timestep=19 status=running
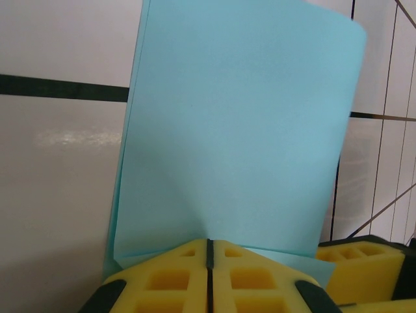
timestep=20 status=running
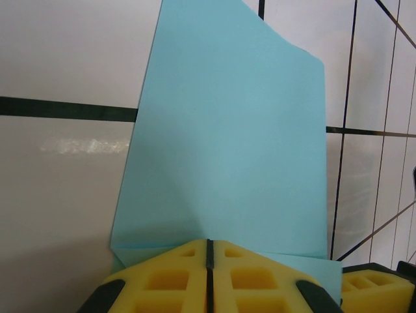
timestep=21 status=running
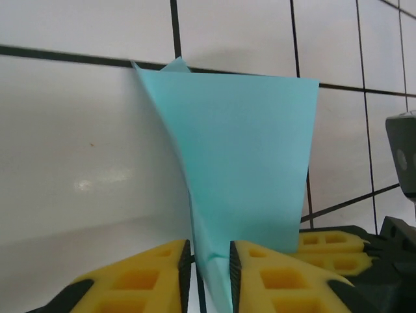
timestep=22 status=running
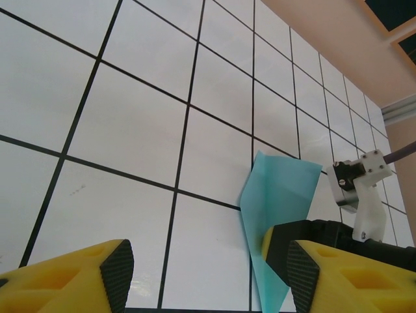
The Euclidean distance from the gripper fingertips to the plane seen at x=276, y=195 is 22.8 cm.
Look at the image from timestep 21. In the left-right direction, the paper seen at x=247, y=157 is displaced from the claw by 1.9 cm right.
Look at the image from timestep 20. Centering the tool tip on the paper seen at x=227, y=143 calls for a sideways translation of 0.7 cm right.
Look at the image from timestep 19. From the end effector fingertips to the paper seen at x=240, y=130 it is 4.6 cm.
